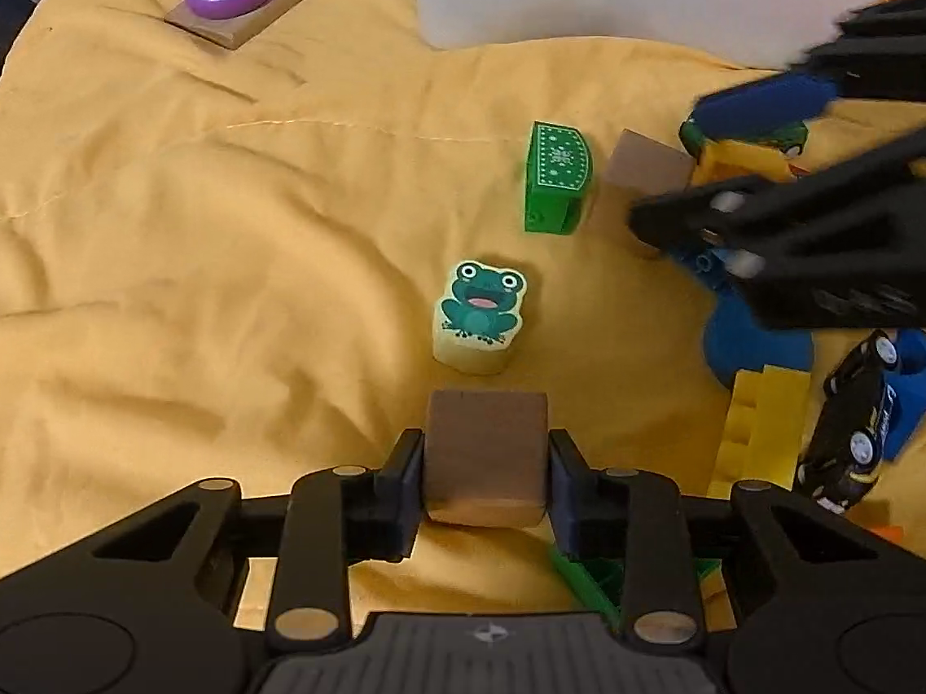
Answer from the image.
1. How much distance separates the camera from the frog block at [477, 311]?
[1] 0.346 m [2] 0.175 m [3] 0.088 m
[2]
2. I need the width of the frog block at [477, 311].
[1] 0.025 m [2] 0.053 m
[1]
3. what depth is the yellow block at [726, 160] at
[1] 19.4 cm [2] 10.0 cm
[1]
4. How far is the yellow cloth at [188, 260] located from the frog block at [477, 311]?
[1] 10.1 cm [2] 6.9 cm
[1]
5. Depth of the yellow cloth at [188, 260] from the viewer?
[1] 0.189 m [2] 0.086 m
[1]
